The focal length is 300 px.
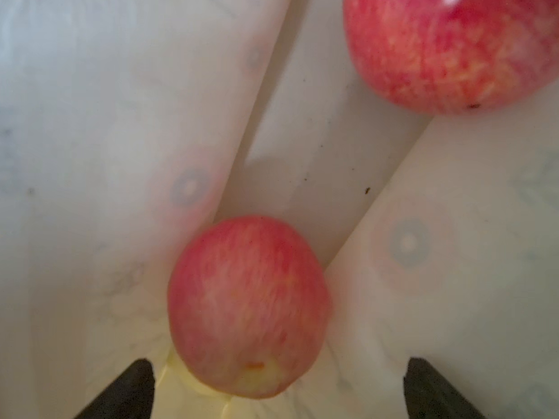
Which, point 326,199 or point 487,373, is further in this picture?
point 326,199

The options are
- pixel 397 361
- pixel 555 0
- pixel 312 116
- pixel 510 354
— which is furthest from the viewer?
pixel 312 116

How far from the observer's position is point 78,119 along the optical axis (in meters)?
0.072

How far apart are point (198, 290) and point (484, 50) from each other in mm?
96

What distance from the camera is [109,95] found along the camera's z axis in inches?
2.92

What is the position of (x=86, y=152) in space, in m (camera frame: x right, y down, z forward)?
(-0.050, -0.014, 0.079)

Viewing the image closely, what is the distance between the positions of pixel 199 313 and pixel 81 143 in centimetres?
5.8

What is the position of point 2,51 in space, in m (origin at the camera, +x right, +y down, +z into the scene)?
(-0.052, -0.028, 0.056)

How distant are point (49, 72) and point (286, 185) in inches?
3.73

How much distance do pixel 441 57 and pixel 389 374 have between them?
3.76 inches

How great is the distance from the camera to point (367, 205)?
13.7 centimetres

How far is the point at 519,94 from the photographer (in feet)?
0.228

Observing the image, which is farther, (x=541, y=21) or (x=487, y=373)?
(x=487, y=373)

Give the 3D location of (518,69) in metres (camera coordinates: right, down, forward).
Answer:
(0.050, -0.027, 0.063)

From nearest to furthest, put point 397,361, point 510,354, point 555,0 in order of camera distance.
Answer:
point 555,0 → point 510,354 → point 397,361

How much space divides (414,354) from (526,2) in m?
0.092

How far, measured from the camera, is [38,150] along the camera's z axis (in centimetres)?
7.0

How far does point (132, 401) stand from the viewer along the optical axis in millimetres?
82

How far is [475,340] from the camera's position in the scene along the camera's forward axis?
0.287 ft

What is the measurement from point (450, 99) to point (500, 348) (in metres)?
0.063

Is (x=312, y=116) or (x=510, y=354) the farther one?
(x=312, y=116)

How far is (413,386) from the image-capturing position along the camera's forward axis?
0.092 metres

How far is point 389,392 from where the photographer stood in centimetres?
10.8
